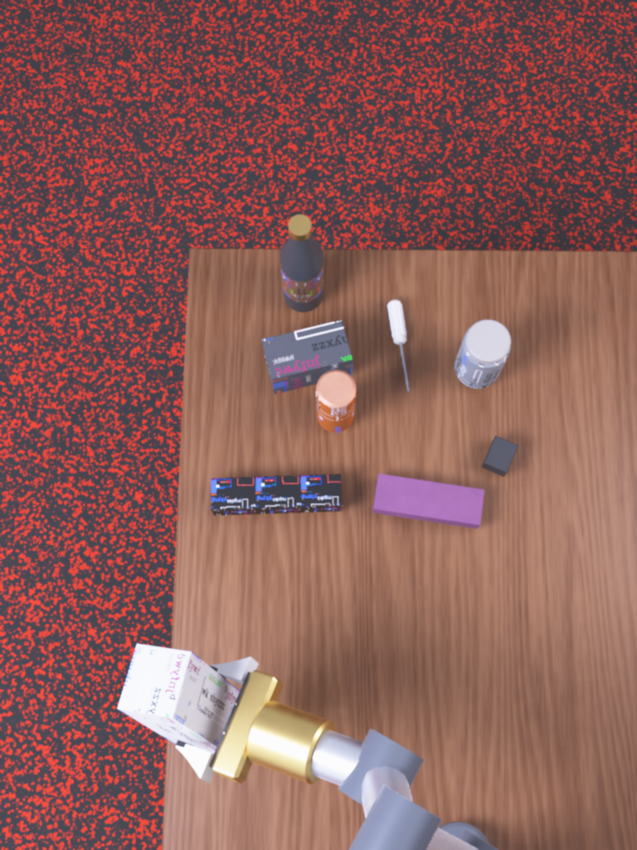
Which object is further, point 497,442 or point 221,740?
point 497,442

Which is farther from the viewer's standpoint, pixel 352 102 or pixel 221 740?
pixel 352 102

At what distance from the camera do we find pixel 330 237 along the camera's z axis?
2.467 metres

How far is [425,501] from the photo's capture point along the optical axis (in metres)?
1.517

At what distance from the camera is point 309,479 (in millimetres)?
1514

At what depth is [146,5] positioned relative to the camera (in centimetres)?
263.5

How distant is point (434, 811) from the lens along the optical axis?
1.435 meters

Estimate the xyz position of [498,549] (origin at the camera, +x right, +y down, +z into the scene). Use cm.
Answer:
(25.3, 17.5, 152.8)

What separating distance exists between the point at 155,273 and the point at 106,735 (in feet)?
3.276

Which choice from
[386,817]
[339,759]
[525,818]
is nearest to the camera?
[386,817]

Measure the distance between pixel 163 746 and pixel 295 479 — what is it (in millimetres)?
910

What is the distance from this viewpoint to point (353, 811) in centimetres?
143.6

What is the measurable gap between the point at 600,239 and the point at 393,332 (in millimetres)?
1048

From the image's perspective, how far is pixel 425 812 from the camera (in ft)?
3.399

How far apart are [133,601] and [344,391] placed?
3.244ft

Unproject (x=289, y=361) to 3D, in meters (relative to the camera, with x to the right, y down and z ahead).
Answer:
(-0.041, -0.089, 1.527)

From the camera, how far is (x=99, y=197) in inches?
98.31
